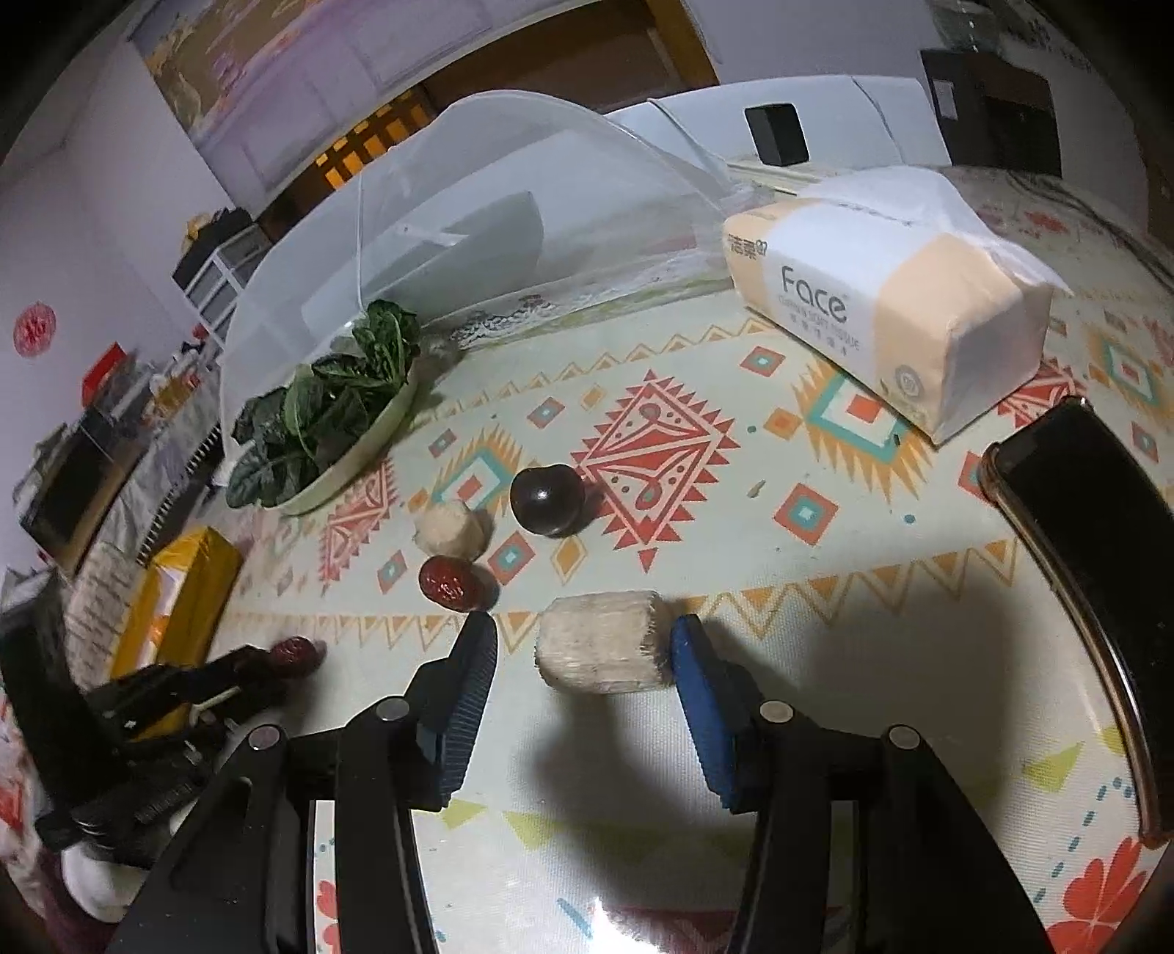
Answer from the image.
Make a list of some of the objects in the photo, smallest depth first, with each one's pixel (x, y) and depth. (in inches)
1. beige cylindrical root piece: [615, 642]; 4.5 in
2. dark round fruit: [549, 500]; 6.4 in
3. dried red date: [451, 583]; 6.5 in
4. dark round fruit: [296, 657]; 7.1 in
5. beige cylindrical root piece: [446, 528]; 7.2 in
6. green leafy vegetable: [299, 430]; 10.5 in
7. white mesh food cover: [511, 212]; 10.6 in
8. light green plate: [337, 477]; 10.8 in

